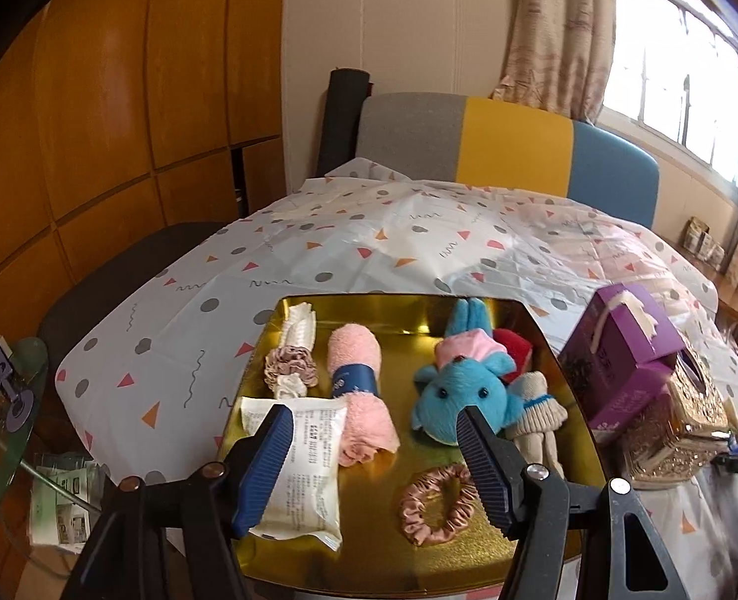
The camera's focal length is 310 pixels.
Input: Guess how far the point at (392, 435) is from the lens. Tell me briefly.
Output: It's 22.1 centimeters away.
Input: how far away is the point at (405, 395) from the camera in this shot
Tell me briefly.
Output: 28.3 centimeters.
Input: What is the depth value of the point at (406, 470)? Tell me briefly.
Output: Maybe 21.8 centimeters.
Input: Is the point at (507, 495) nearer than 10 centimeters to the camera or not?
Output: Yep
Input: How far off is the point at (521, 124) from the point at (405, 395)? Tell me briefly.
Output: It's about 99.6 centimeters.
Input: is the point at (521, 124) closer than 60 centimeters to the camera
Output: Nope
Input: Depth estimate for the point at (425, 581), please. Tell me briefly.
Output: Looks like 13.9 centimeters.
